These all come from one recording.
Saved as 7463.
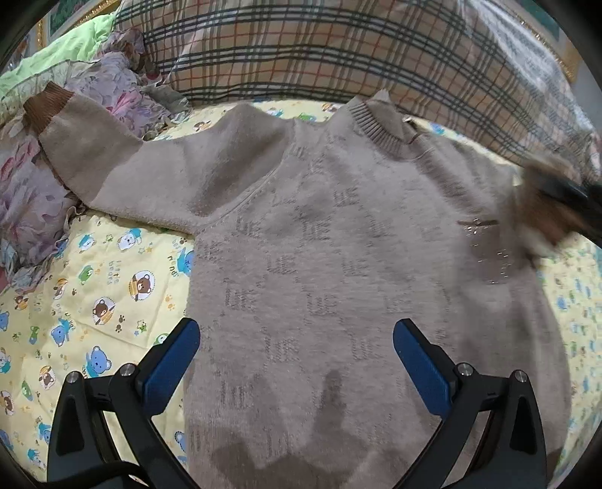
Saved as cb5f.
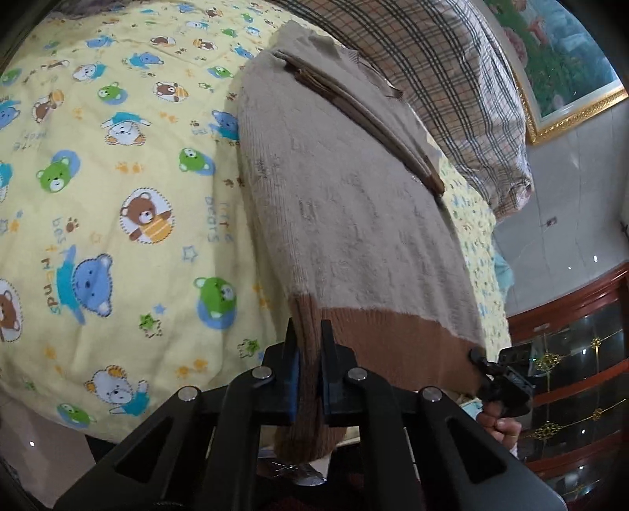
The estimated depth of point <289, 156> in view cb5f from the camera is 17.7 cm.
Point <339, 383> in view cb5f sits 7.5 cm from the camera.
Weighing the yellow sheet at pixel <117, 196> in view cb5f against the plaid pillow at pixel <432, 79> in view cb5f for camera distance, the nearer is the yellow sheet.
